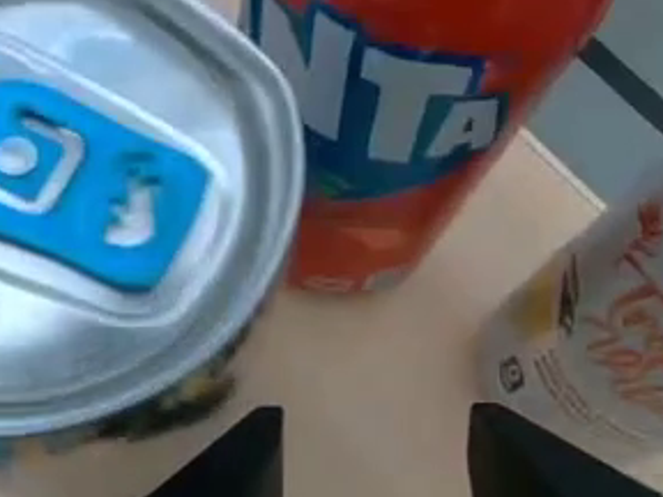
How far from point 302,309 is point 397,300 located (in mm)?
29

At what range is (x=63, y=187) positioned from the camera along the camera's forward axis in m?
0.100

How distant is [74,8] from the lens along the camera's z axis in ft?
0.370

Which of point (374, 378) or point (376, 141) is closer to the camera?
point (376, 141)

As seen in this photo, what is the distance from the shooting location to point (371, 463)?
0.657ft

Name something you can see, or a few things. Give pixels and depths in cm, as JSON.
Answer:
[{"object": "blue-tab can", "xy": [1, 210], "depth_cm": 9.6}]

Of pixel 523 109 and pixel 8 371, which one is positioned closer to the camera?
pixel 8 371

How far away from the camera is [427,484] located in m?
0.201

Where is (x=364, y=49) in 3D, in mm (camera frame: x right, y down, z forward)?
(5, -32, 122)

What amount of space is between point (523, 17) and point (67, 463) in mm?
148

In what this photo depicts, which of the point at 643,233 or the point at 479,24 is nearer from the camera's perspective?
the point at 479,24

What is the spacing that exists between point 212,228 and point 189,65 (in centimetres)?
2.7

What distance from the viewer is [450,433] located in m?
0.208

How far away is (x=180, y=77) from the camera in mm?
113

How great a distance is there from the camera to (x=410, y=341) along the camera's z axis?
8.59 inches

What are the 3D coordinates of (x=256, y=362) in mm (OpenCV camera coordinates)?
(-21, 32, 206)

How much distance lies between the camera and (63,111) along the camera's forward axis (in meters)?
0.103
